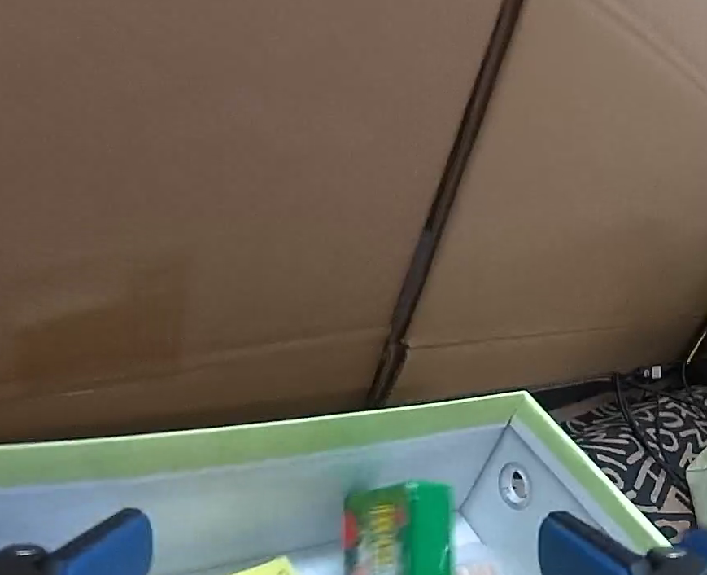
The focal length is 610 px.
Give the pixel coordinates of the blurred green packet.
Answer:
(400, 556)

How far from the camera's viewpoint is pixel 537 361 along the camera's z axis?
0.435 meters

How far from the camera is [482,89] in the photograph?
276 mm

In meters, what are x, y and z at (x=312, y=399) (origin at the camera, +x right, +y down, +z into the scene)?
(-0.022, 0.058, 0.312)

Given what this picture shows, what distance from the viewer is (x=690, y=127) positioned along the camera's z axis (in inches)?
16.24

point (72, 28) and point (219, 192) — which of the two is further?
point (219, 192)

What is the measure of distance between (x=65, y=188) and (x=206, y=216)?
0.186 feet

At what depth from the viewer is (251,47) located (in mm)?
199

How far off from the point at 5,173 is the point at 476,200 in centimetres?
22.2

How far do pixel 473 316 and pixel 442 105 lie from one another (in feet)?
0.454

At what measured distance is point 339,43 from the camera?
21.9 cm

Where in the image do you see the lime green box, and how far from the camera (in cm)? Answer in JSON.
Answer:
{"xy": [211, 446], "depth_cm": 20.9}

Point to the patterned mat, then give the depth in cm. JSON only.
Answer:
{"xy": [615, 454], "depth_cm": 44.2}

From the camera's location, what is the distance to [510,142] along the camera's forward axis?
30.0 cm

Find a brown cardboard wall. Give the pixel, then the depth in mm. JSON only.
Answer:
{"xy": [98, 125], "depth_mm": 178}

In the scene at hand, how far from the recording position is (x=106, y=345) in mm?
219

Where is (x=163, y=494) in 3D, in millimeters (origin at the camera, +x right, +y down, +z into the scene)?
(-70, 75, 206)

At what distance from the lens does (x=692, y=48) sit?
0.365 m

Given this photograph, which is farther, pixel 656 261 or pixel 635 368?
pixel 635 368

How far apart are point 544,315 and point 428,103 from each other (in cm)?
20.4

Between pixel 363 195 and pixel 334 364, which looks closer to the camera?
pixel 363 195
